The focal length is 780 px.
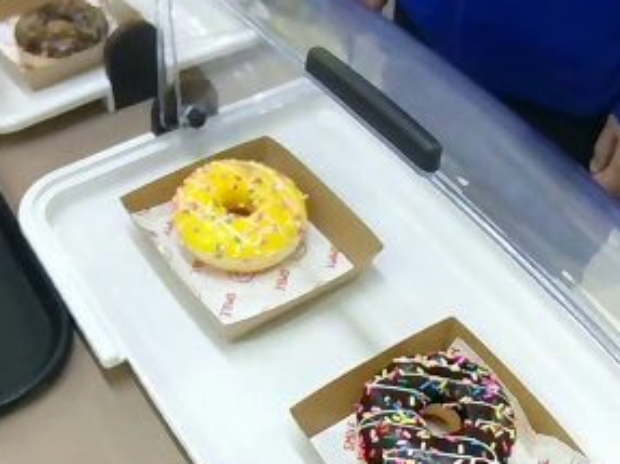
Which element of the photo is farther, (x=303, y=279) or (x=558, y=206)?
(x=303, y=279)

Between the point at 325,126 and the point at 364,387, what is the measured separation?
0.879 ft

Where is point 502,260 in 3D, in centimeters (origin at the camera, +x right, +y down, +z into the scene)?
(14.2, 1.9, 56.5)

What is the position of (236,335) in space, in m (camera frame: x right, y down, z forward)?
(-0.046, 0.066, 0.493)

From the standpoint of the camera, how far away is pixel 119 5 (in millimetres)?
736

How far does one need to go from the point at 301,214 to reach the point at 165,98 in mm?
142

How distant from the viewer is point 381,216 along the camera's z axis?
587 mm

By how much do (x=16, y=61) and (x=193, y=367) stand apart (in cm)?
37.8

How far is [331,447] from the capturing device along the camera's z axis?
0.429 meters

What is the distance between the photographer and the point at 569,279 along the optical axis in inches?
13.81

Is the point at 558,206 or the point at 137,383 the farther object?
the point at 137,383

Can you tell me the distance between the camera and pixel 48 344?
492 millimetres

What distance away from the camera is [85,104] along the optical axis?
66.9cm

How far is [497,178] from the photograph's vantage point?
39.7 cm

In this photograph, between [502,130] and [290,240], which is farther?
[290,240]

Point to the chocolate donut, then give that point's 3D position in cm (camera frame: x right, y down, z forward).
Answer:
(63, 29), at (-22.8, -19.7, 70.1)

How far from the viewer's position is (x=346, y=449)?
429 millimetres

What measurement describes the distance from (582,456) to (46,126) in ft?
1.627
